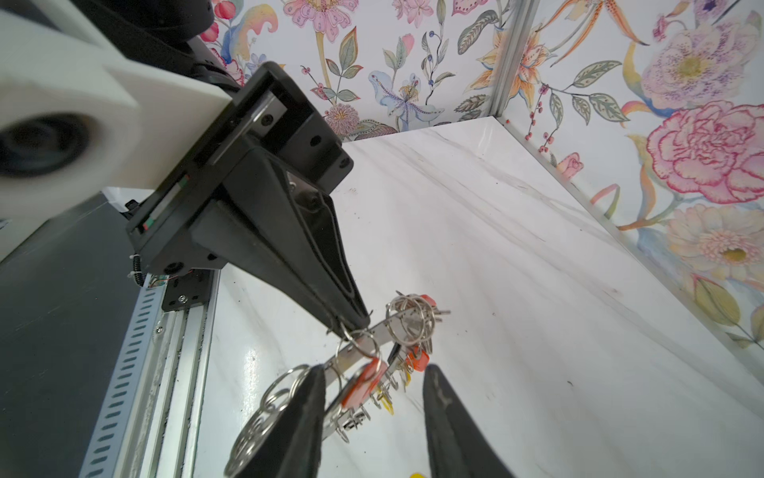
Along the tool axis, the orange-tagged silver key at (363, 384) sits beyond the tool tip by 11 millimetres.
